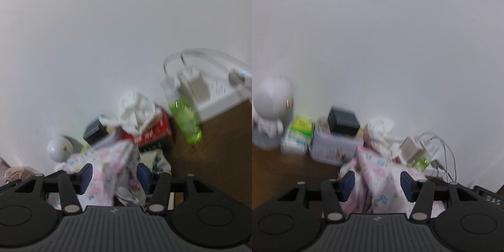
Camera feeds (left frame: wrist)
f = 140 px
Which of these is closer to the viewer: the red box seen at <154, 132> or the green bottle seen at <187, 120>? The green bottle
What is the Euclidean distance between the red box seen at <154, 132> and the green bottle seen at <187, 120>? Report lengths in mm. 63 mm
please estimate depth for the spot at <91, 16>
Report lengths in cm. 21.0 cm
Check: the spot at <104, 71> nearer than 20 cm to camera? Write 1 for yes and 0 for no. 0
